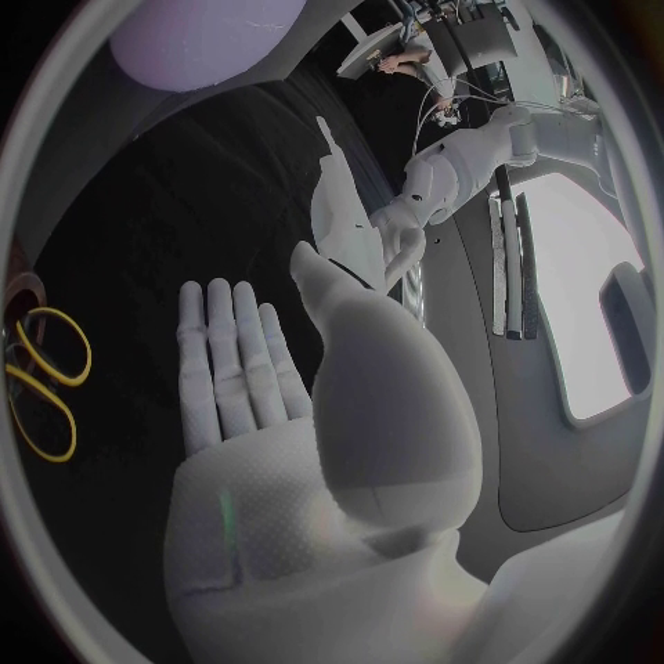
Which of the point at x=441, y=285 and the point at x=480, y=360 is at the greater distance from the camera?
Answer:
point at x=441, y=285
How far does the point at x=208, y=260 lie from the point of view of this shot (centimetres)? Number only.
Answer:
50.1
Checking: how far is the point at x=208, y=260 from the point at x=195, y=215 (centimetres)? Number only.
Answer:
13.7
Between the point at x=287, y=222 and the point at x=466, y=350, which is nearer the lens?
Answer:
point at x=287, y=222
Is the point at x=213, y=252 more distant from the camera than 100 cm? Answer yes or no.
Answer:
No.
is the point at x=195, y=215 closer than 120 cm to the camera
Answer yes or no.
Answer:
Yes.
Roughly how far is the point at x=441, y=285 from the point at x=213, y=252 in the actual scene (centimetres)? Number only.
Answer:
180.1
